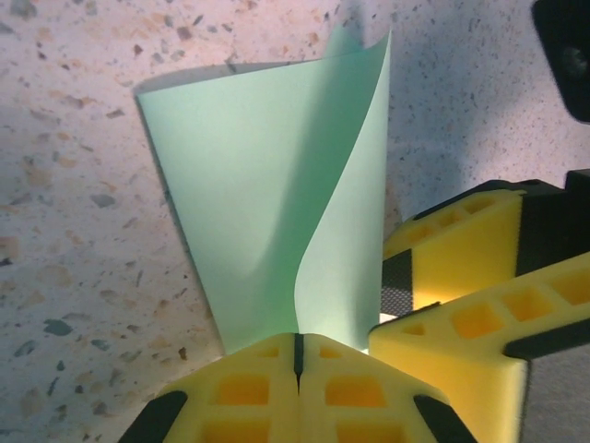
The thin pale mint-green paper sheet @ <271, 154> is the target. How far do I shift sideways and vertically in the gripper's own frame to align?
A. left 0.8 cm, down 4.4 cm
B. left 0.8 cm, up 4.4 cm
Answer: B
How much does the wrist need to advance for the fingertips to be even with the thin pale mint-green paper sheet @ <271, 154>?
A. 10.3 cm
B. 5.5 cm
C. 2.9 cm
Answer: C
